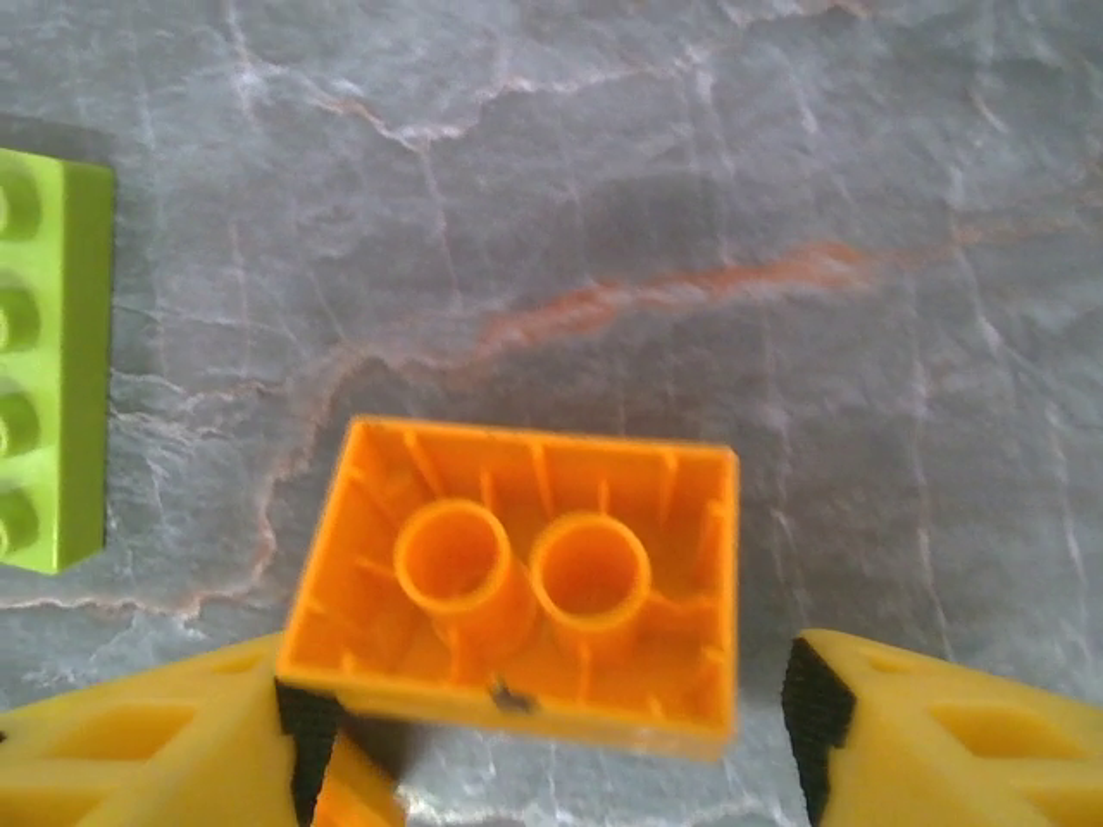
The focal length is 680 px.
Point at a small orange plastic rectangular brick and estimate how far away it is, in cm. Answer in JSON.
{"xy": [517, 586], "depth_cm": 7.0}
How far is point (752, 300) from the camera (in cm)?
9.1
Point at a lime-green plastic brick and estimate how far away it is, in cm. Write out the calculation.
Position in the image: (52, 362)
Edges: (57, 159), (57, 572)
Apparent size = 572 - 159 = 413 px
Actual size ~ 6.2 cm
Distance = focal length * actual size / apparent size = 680 * 6.2 / 413 = 10.2 cm
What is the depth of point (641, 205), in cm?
9.1
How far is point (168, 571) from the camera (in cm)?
11.4
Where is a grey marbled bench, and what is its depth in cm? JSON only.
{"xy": [776, 207], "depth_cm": 8.8}
